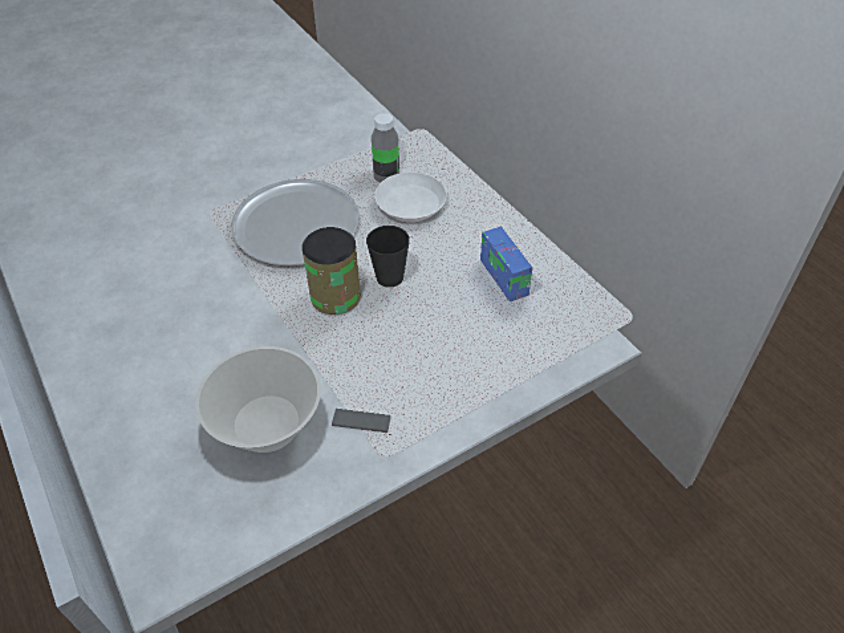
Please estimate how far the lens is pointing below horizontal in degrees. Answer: 49 degrees.
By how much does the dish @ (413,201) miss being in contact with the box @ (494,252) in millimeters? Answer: 112 millimetres.
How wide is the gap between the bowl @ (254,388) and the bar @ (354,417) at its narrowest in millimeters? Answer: 35 millimetres.
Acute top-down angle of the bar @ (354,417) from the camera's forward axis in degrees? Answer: 81 degrees.
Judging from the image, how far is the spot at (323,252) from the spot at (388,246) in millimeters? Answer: 136 millimetres.
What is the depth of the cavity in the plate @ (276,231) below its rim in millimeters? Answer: 11 millimetres.
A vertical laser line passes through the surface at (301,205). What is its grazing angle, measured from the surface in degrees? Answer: 90 degrees.
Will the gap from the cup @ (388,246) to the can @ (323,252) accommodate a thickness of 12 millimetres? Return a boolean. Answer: True
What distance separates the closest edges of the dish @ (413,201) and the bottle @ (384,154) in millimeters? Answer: 7 millimetres.
